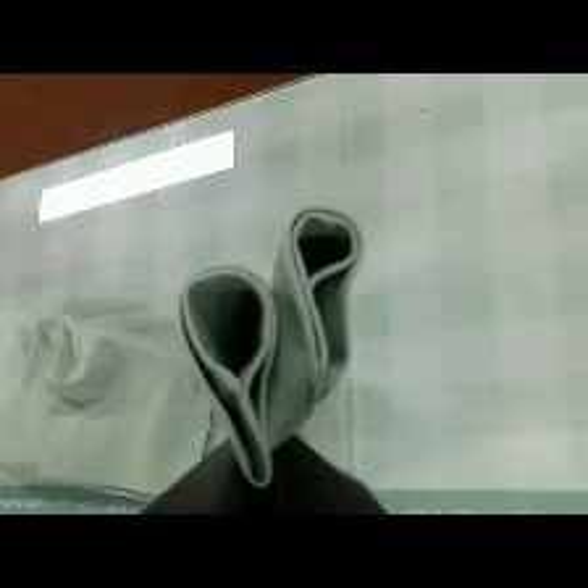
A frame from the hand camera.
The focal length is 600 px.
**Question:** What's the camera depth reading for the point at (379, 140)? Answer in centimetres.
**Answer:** 49.4

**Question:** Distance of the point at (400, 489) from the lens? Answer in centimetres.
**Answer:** 43.3

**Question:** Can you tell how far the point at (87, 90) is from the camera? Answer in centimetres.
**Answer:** 63.3

